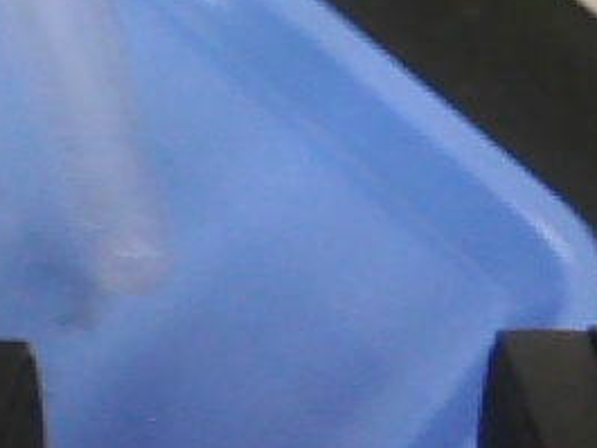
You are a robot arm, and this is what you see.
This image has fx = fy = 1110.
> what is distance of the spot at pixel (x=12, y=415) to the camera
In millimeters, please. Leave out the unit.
103
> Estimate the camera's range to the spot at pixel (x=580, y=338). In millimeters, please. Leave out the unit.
114
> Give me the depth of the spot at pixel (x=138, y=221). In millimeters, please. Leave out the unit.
363
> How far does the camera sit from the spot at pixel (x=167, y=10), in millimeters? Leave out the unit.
389
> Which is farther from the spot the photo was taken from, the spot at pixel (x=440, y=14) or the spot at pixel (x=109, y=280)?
spot at pixel (x=440, y=14)
